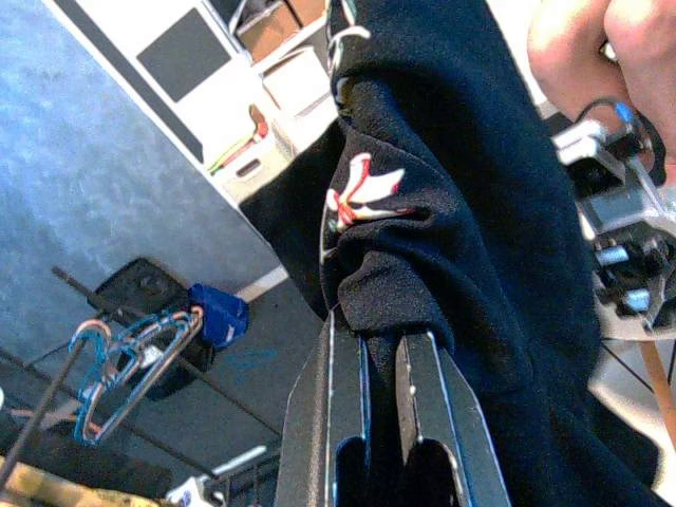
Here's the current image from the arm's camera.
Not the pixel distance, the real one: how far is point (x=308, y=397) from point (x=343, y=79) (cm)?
7.6
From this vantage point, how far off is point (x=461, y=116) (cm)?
10.6
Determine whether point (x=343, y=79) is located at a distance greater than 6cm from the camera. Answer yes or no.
yes
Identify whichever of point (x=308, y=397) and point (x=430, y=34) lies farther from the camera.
point (x=430, y=34)
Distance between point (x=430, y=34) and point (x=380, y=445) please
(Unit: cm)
9.2
